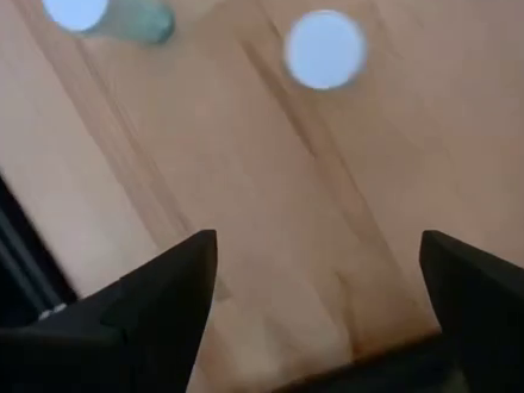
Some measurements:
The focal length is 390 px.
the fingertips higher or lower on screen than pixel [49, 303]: higher
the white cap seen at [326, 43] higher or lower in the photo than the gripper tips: higher
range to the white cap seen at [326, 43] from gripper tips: 6.7 centimeters
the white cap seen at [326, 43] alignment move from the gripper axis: right: 0.2 centimeters and up: 5.2 centimeters
